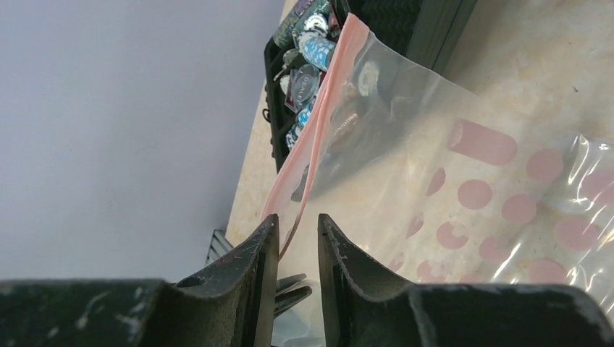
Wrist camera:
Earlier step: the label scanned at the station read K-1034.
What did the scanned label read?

K-1034

Please tell me the depth of point (21, 61) as seen from the camera. In centimetres, please. Round it.

Point (21, 61) is at a depth of 53 centimetres.

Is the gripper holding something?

Yes, it is.

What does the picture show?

A black gripper holds the pink edge of a clear plastic bag with pink dots over a light surface, near a dark bin of assorted items.

Looking at this photo, what's the depth of the zip-top bag at (449, 196), in centimetres? Round it.

The distance from the camera to the zip-top bag at (449, 196) is 31 centimetres.

Could you estimate how far point (27, 262) is from the camera, in centimetres? Round it.

Point (27, 262) is at a depth of 59 centimetres.

Estimate how far point (310, 85) lies from the zip-top bag at (449, 196) in the physical scene. In centimetres, please. Round it.

A string stretched from the zip-top bag at (449, 196) to point (310, 85) would measure 24 centimetres.

